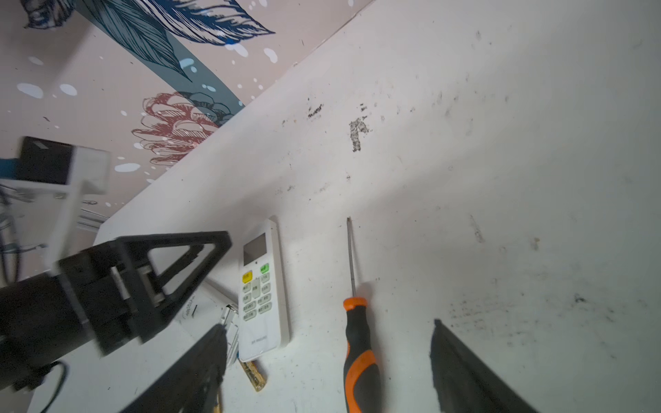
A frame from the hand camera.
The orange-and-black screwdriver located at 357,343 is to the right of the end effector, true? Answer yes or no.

Yes.

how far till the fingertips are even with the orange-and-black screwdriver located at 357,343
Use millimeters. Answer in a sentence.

Only counting the approach direction, the orange-and-black screwdriver located at 357,343 is forward of the fingertip plane by 45 mm.

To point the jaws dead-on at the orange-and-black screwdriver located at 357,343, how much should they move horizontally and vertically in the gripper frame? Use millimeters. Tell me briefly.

Go 22 mm to the right and 72 mm down.

